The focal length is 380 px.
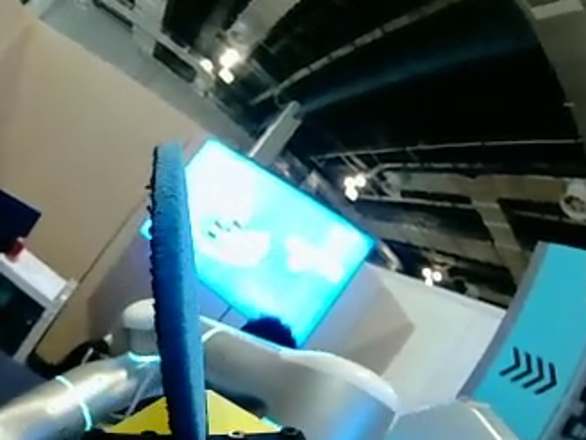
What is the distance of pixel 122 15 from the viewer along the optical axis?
213.86 inches

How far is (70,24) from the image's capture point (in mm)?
5122

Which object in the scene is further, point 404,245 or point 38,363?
point 404,245

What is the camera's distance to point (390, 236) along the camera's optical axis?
6.618 metres

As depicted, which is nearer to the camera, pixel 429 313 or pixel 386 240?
pixel 429 313

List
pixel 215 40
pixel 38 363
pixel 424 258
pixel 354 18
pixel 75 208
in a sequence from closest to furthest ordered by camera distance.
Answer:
pixel 38 363, pixel 75 208, pixel 354 18, pixel 215 40, pixel 424 258

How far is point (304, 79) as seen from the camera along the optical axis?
5295 mm

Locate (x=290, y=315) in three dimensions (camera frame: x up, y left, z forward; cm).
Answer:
(-42.7, 0.4, 167.3)

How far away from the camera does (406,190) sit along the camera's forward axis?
5.941 metres

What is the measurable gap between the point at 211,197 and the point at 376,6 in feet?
10.128

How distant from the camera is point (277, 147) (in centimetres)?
585.7

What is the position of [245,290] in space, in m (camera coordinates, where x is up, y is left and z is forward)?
(-0.329, 0.217, 1.734)

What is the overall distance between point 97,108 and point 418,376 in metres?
3.038

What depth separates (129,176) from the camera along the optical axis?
204.0 centimetres

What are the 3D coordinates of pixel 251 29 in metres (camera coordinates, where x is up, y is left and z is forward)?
(2.639, 0.444, 4.771)

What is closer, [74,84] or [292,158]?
[74,84]

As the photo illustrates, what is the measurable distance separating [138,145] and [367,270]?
67.12 inches

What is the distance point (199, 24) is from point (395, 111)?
3.187 meters

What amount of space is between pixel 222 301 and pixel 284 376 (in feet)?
5.127

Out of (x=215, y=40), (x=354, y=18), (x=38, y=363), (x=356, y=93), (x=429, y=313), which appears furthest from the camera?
(x=215, y=40)

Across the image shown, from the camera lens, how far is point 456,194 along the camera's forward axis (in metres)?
5.212

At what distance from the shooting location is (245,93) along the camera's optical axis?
6.275 metres

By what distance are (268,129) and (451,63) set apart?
10.220 feet
